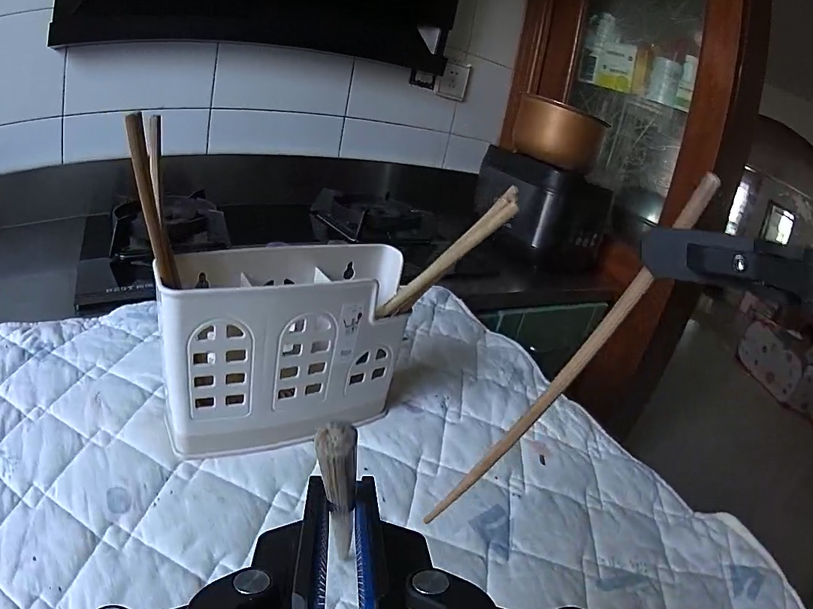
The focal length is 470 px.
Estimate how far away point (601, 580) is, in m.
0.291
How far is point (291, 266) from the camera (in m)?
0.352
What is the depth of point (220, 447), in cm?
34.7
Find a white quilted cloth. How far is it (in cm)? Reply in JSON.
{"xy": [27, 495], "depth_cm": 27.6}
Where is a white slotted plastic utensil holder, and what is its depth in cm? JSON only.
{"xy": [277, 350], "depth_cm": 31.6}
